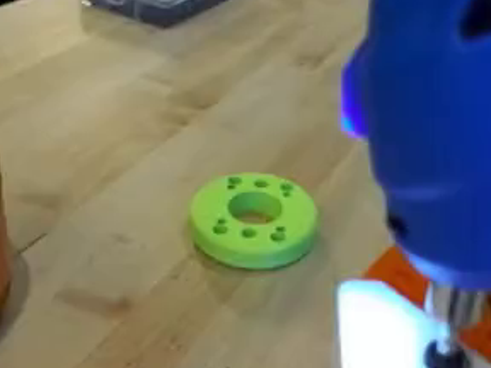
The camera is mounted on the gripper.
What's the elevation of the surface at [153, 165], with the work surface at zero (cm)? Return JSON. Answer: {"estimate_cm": 0.0}
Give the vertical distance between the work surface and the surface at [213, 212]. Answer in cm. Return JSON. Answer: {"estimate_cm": 2.0}
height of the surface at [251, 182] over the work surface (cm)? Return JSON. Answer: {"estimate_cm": 2.0}
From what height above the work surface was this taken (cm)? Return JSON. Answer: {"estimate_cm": 28.4}
